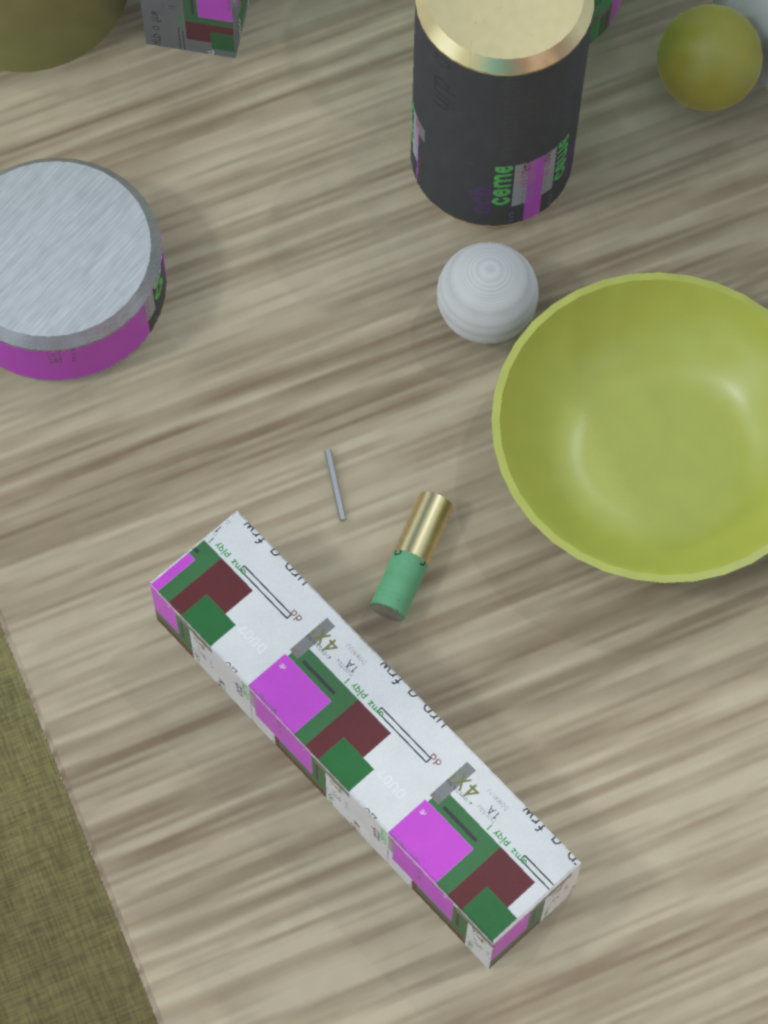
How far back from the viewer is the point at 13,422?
1.053m

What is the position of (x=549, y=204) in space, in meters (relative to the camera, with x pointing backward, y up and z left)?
(-1.085, 0.124, -0.067)

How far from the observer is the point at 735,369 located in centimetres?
105.1

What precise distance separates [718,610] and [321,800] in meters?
0.168

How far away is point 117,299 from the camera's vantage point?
1.035m

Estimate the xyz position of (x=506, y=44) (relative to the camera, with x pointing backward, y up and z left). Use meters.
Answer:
(-0.979, 0.170, -0.045)

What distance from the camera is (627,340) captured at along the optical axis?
1056 millimetres

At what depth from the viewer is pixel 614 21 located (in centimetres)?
112.7

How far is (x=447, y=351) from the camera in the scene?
1066mm

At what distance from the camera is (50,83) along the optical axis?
111.3 centimetres

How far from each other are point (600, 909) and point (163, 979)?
0.160 metres

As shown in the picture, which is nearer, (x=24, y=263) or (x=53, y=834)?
(x=24, y=263)

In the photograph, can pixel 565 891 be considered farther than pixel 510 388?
No

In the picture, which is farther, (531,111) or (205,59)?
(205,59)

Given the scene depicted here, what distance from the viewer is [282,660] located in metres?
0.973

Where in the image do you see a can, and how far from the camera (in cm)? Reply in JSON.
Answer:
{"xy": [497, 104], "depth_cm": 99.8}

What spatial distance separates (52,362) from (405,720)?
20.4 cm

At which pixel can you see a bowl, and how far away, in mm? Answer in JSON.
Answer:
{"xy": [642, 426], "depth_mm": 1050}

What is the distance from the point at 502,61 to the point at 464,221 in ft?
0.384
